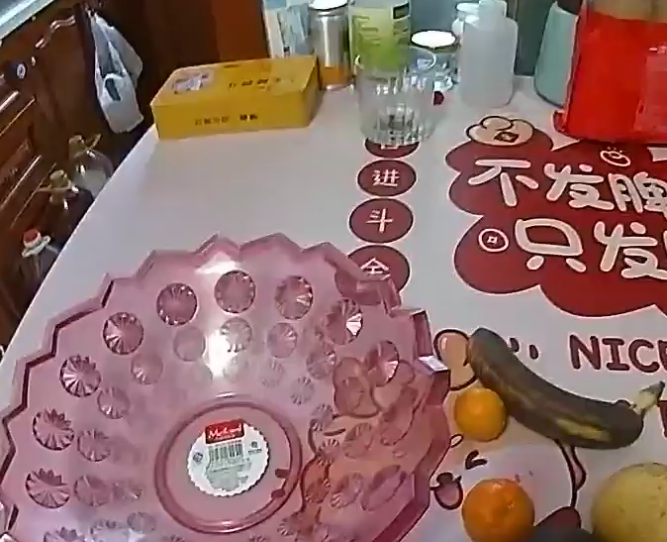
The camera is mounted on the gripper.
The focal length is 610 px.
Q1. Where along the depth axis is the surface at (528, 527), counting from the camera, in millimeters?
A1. 295 mm

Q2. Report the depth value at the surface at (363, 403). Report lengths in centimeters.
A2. 35.9 cm

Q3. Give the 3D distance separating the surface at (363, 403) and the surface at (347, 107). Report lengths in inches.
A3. 17.3 in

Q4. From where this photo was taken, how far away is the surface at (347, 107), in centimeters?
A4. 70.4 cm

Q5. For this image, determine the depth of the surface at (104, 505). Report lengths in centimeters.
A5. 33.3 cm

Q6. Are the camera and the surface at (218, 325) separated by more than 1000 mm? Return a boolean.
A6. False

